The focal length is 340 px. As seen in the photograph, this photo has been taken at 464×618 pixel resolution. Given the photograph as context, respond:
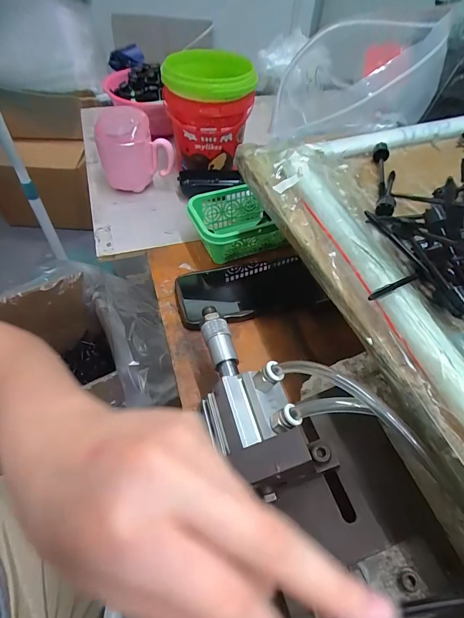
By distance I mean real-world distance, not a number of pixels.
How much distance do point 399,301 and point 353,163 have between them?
0.197 m

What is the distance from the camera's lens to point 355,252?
0.244m

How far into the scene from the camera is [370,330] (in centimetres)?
21.8

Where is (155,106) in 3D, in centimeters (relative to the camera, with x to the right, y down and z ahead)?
(-13.4, -35.2, 58.9)

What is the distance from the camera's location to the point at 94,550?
100 mm

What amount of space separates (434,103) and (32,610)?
0.753 m

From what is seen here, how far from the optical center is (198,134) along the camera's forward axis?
19.53 inches

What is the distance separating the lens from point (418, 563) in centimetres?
20.3

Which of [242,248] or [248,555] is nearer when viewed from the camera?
[248,555]

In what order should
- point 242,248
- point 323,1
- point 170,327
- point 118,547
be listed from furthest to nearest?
point 323,1, point 242,248, point 170,327, point 118,547

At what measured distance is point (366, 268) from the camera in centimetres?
23.4

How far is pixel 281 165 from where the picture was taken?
32.6 centimetres

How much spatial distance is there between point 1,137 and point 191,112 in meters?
0.749

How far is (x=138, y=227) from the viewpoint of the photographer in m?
0.485

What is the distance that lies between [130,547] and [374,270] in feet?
0.677

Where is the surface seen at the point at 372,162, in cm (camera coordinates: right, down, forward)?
(14.5, -15.2, 35.1)

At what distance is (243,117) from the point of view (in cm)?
49.1

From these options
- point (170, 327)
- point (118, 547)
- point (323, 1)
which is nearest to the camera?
point (118, 547)

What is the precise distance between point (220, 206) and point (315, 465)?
34.6cm

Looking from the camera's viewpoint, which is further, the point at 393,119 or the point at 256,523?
the point at 393,119

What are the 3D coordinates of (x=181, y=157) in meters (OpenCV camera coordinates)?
(-0.080, -0.240, 0.536)

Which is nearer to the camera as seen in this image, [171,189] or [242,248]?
[242,248]

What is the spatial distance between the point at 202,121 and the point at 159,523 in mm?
497
